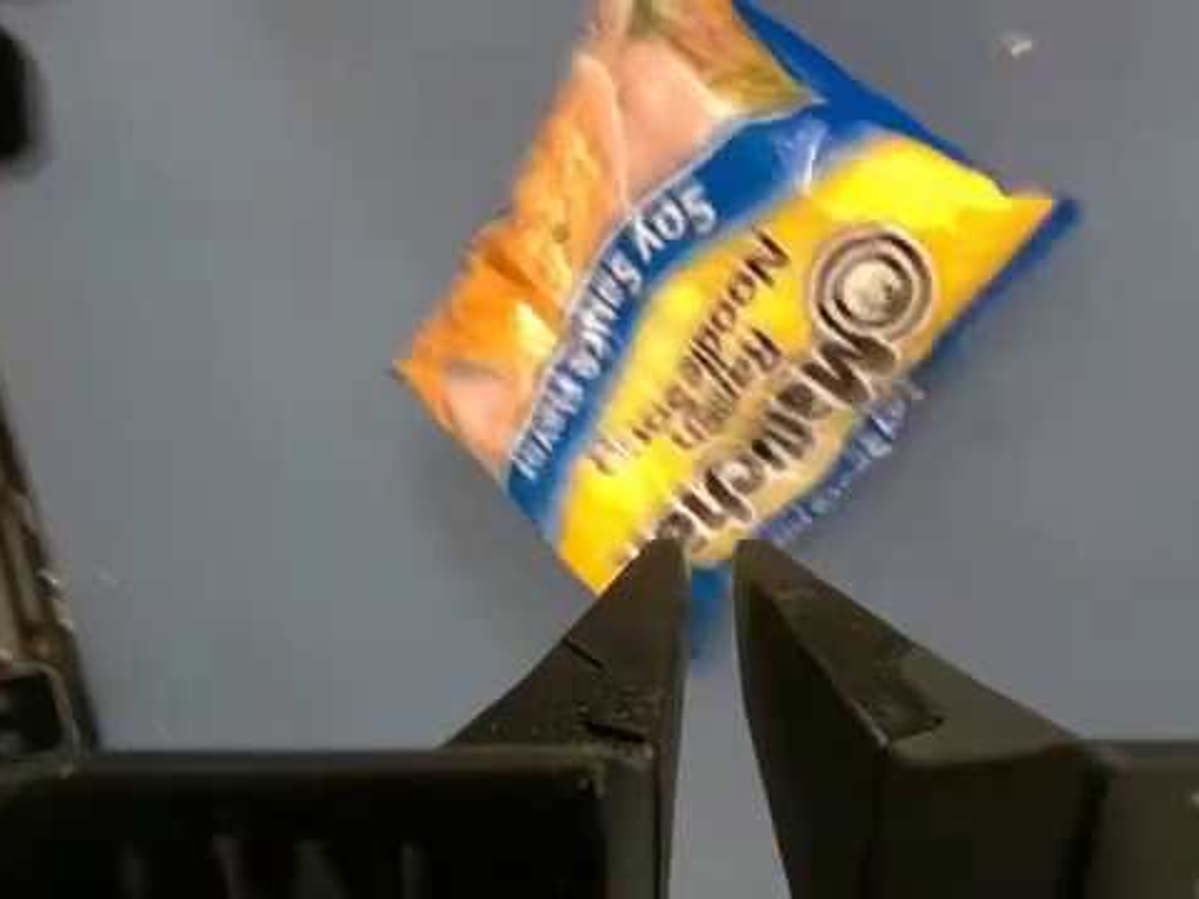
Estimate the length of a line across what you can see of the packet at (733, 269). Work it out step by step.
Real size ≈ 11.3 cm
Endpoints: (557, 549), (853, 79)
Apparent size = sqrt((853 - 557)^2 + (549 - 79)^2) = 555 px
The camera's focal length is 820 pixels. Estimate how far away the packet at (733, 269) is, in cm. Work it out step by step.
Distance from the camera = focal length * real size / apparent size = 820 * 11.3 / 555 = 16.7 cm
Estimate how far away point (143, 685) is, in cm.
31.3
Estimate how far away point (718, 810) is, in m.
0.189
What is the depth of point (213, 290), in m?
0.316
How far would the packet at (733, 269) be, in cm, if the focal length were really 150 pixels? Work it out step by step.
Distance from the camera = focal length * real size / apparent size = 150 * 11.3 / 555 = 3.1 cm
